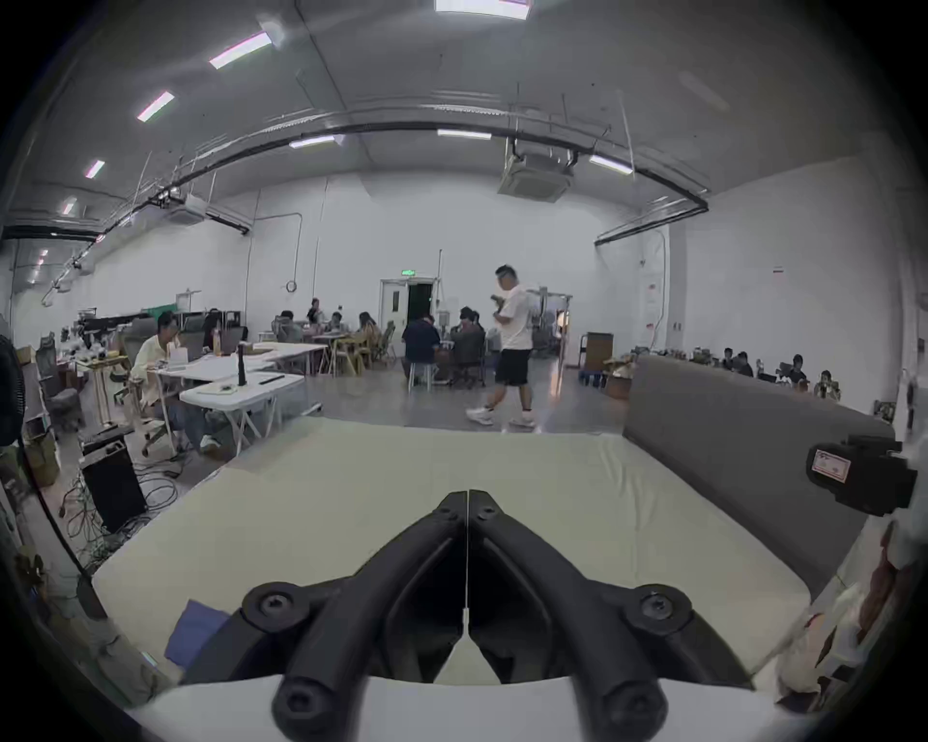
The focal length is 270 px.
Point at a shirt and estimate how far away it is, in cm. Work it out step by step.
Location: (517, 331)
Endpoints: (514, 287), (515, 349)
Size in pixels = √((515 - 514)² + (349 - 287)²) = 62 px
Actual size ≈ 64.5 cm
Distance from the camera = focal length × actual size / size in pixels = 270 × 64.5 / 62 = 280.9 cm
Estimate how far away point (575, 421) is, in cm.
335.5
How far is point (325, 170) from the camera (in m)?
5.811
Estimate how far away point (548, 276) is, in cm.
705.0
